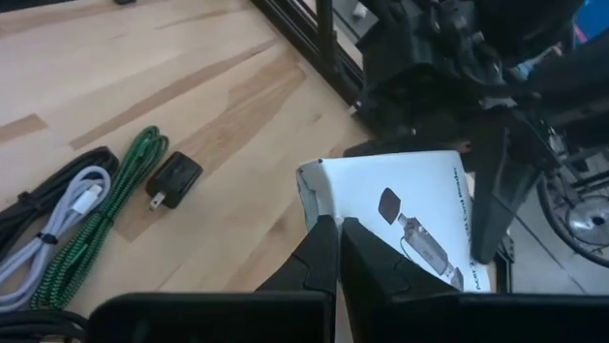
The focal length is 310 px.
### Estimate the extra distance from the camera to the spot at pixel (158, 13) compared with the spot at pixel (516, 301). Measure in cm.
36.2

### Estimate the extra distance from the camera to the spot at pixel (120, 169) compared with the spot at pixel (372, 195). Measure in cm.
14.7

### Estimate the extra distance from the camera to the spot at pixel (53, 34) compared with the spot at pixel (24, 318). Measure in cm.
11.6

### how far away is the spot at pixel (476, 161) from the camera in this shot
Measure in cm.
18.2

